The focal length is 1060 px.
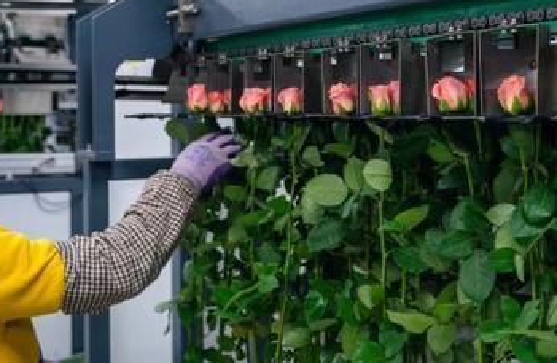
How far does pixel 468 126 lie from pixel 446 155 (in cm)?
7

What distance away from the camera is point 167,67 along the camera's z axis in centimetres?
215

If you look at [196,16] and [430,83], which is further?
[196,16]

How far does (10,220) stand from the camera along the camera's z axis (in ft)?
10.5

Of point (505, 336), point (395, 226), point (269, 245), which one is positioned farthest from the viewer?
point (269, 245)

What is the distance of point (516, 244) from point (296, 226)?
55 centimetres

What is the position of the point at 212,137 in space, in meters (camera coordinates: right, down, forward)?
(-0.12, -0.08, 1.90)

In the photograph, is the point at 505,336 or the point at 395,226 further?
the point at 395,226

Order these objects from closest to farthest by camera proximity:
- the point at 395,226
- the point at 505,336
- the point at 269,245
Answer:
the point at 505,336, the point at 395,226, the point at 269,245

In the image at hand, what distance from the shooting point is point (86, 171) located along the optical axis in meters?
2.11

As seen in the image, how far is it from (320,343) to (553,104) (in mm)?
664

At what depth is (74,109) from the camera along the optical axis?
13.6ft

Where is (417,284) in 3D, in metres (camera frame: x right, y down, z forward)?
(0.20, 0.15, 1.55)

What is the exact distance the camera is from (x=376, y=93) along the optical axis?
1.50 metres

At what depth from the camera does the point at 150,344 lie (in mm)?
3110

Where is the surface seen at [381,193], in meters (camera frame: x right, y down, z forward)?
(0.15, 0.02, 1.53)

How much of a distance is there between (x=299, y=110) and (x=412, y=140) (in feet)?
0.72

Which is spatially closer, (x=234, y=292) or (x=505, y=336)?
(x=505, y=336)

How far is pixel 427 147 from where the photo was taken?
155cm

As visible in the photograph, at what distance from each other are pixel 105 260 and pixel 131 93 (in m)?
0.66

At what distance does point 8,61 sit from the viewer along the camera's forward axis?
13.9 ft

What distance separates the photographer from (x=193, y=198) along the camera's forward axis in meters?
1.81

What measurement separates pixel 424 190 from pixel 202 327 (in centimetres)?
99
